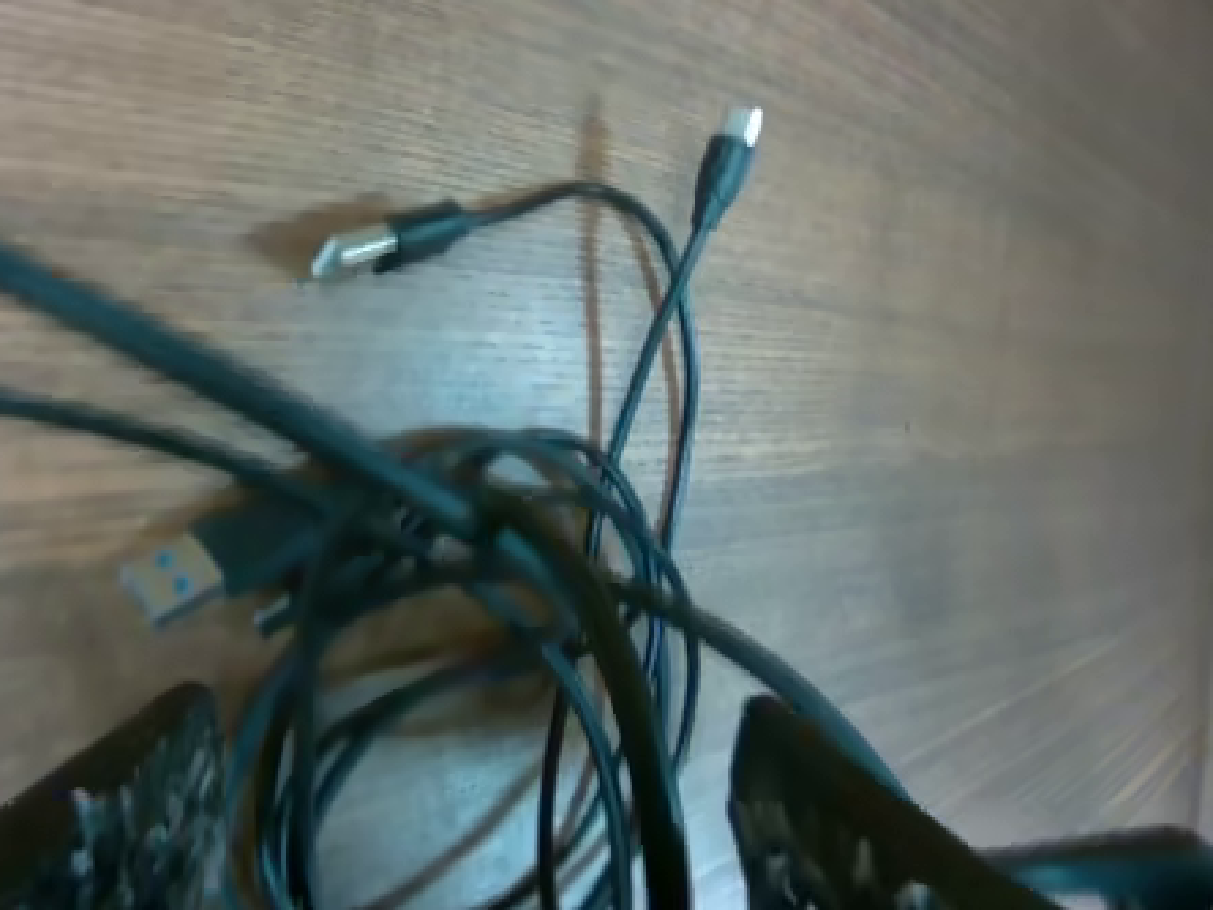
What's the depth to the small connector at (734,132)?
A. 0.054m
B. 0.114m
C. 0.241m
C
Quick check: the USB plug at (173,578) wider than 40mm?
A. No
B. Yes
A
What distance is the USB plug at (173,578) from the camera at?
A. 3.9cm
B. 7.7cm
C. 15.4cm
C
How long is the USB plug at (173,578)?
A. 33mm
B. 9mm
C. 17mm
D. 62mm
A
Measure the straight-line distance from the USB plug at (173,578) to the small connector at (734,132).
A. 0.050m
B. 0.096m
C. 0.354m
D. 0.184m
D
